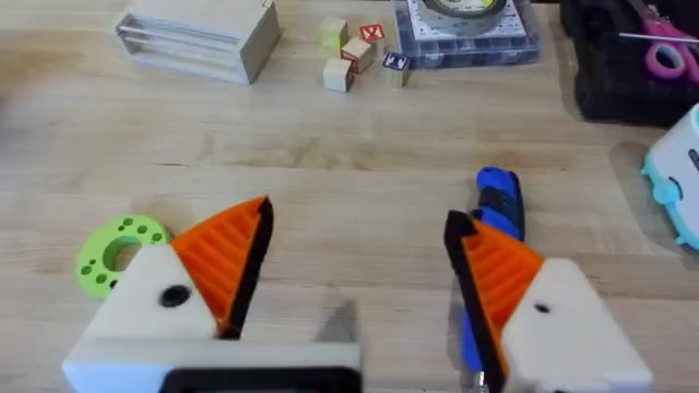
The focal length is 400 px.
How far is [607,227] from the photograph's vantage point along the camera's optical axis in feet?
1.383

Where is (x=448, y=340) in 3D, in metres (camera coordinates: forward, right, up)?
(0.368, 0.087, -0.137)

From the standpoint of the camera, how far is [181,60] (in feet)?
1.784

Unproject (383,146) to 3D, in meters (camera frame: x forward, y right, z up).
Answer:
(0.477, 0.036, 0.053)

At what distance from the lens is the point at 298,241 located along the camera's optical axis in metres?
0.418

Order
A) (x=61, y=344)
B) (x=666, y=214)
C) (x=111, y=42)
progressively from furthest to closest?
(x=111, y=42)
(x=666, y=214)
(x=61, y=344)

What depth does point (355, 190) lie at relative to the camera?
0.448 m

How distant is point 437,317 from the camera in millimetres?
378

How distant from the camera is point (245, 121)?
49.9 centimetres

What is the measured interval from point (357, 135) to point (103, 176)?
0.299 meters

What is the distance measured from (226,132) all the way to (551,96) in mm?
413

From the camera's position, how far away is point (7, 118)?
507 millimetres

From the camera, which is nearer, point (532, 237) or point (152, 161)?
point (532, 237)

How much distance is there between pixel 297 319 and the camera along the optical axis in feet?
1.243

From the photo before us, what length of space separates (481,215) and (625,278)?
0.511 ft

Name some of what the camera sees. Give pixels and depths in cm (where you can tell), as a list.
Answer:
- stacked wooden box (197, 39): 52.6 cm
- screwdriver (499, 202): 39.7 cm
- clear case (472, 51)

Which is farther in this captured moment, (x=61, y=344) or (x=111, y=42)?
(x=111, y=42)

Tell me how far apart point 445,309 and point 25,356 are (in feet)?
1.276
